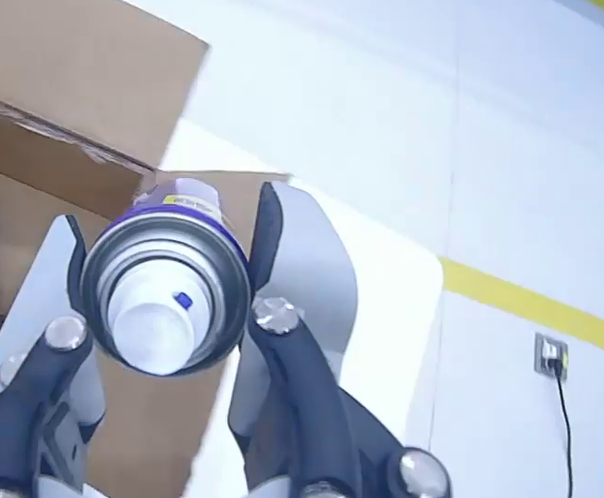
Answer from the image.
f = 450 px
Query: I want to know how far the surface at (313, 68) is from the surface at (454, 37). Measure in m. Roughly is fine.
Result: 0.6
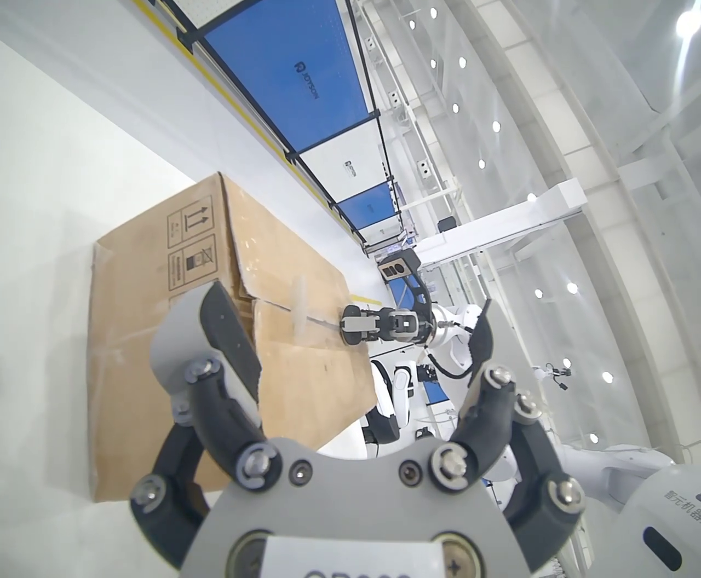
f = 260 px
Query: I want to know how far the surface at (463, 25) is from the surface at (207, 59). Measure in m. Roughly is fine.
Result: 5.8
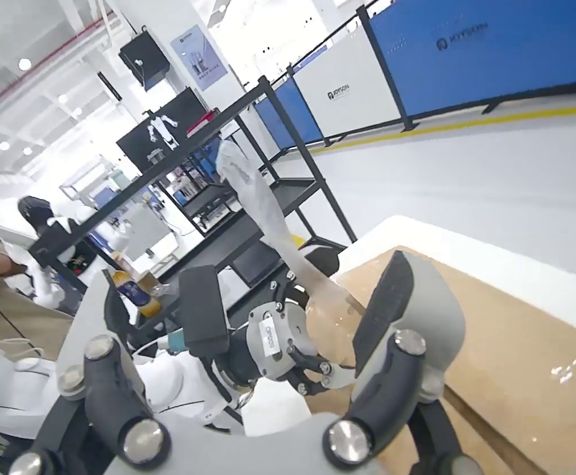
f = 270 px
Query: I want to know how far the surface at (148, 290) is from the surface at (87, 316). Measure in m. Roughly is fine.
Result: 0.9
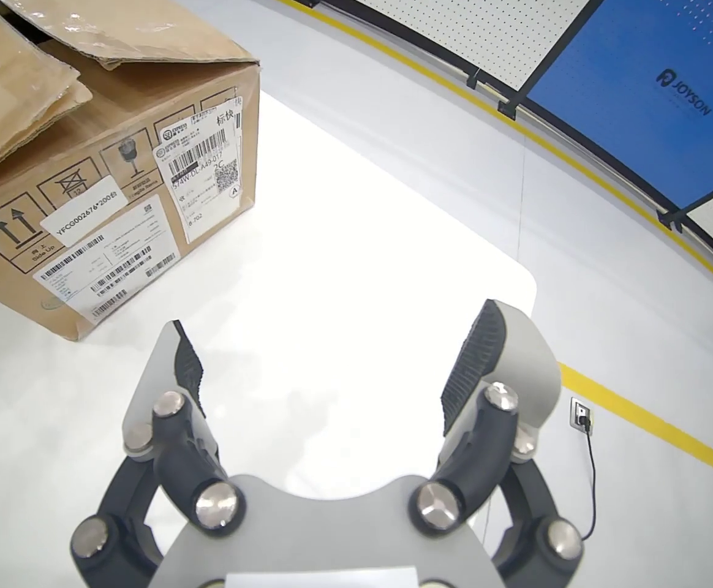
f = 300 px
Query: I want to know how far the surface at (293, 457) is from the surface at (310, 32). Measure in m. Roughly is fine.
Result: 2.2
